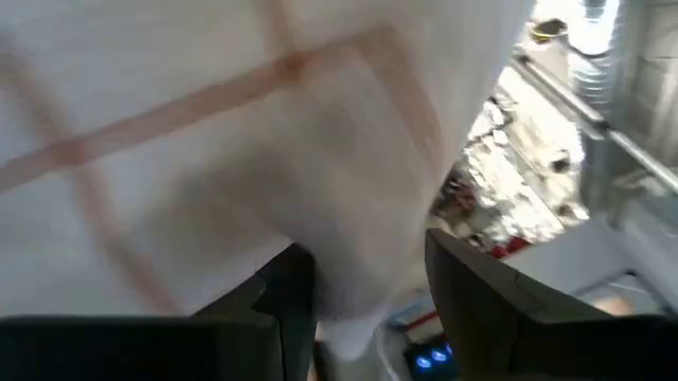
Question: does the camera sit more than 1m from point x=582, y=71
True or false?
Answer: True.

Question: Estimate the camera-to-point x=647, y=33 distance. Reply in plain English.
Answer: The camera is 2.20m from point x=647, y=33.

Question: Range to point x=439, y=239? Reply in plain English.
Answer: The depth is 0.10m.

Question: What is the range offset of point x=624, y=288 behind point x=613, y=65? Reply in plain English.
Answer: About 0.87m.

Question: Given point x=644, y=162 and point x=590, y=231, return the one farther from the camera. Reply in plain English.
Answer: Looks like point x=590, y=231.

